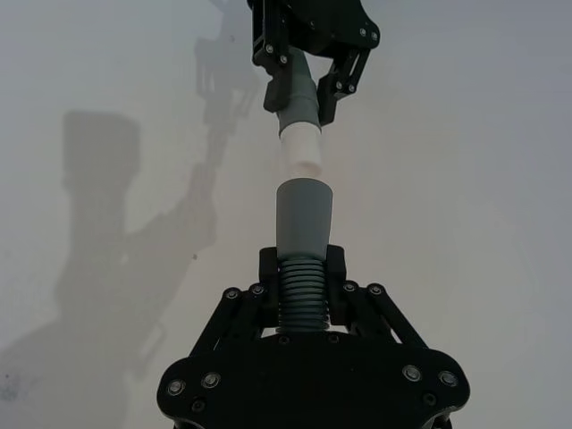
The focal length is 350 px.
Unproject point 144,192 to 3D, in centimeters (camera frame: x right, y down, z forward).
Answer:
(-12.5, -1.9, 30.5)

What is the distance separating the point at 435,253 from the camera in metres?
0.434

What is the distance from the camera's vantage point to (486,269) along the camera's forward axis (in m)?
0.430

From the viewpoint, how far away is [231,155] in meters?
0.381

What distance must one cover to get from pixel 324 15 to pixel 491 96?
37.8cm

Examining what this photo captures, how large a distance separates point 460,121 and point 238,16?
32.0cm

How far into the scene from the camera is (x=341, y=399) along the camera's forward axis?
98mm

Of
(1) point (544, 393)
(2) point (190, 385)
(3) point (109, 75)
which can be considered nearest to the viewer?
(2) point (190, 385)

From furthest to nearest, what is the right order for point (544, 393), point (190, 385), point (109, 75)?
point (544, 393), point (109, 75), point (190, 385)

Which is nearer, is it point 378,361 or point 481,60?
point 378,361

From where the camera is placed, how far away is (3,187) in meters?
0.231

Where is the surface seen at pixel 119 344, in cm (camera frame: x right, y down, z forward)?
(-13.9, 10.8, 28.8)

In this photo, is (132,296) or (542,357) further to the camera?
(542,357)

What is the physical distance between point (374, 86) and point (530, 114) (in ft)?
0.709

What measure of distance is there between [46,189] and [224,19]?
9.80 inches

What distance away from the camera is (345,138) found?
51.8 cm

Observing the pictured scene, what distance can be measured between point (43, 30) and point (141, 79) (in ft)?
0.241

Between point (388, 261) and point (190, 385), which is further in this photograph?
point (388, 261)

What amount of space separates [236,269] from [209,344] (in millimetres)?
262

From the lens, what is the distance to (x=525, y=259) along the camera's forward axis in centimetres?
43.9

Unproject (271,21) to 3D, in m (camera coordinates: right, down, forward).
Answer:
(-0.009, -0.111, 0.201)

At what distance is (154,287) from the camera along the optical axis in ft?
1.021

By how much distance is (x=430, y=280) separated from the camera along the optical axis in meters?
0.427
